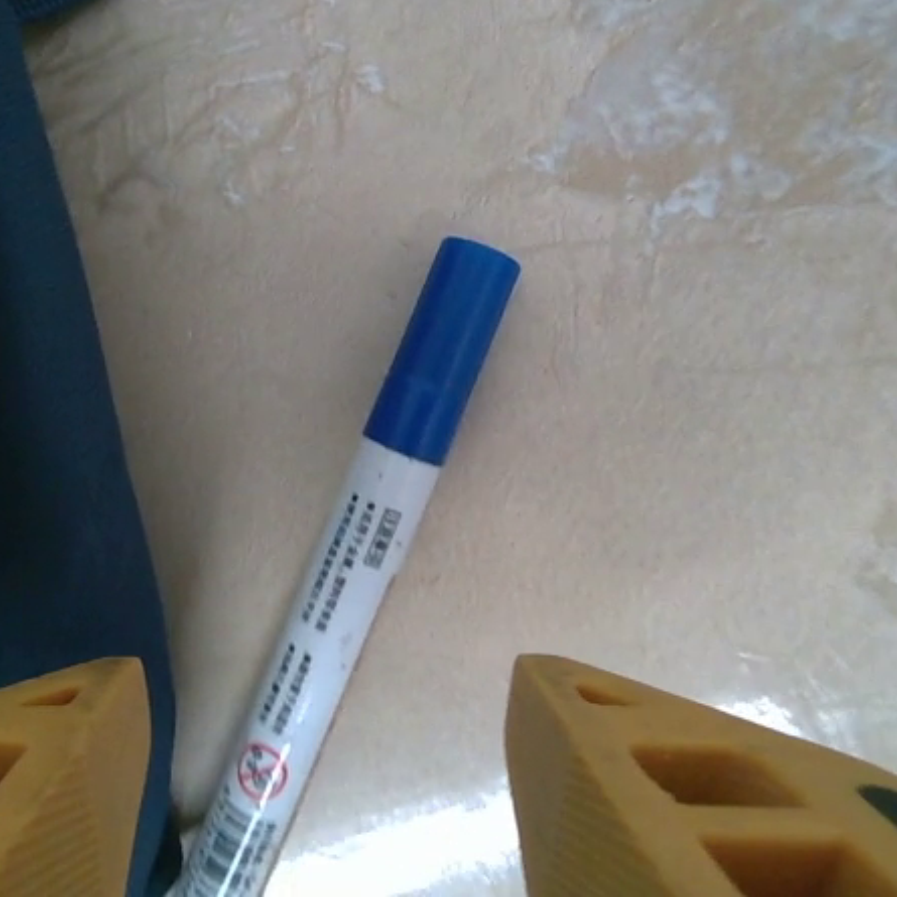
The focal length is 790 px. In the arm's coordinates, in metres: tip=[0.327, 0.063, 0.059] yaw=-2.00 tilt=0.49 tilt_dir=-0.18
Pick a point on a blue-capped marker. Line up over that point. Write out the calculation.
Blue-capped marker: pixel (381, 555)
Where the gripper would land: (365, 641)
Error right in the picture ≈ 0.002 m
Error up in the picture ≈ 0.014 m
Picture right, in the arm's axes = (cos(yaw), sin(yaw)) = (cos(-2.00), sin(-2.00)) = (-0.416, -0.909)
Picture up, in the arm's axes = (-sin(yaw), cos(yaw)) = (0.909, -0.416)
Move = error right × picture right + error up × picture up = 0.002 × (-0.416, -0.909) + 0.014 × (0.909, -0.416) = (0.012, -0.008) m
New position = tip + move = (0.327, 0.063) + (0.012, -0.008) = (0.339, 0.055) m
Length of the move = √(0.012² + (-0.008)²) = 0.014 m
Lined up before moving (within 0.02 m)? 0.014 < 0.02, so yes
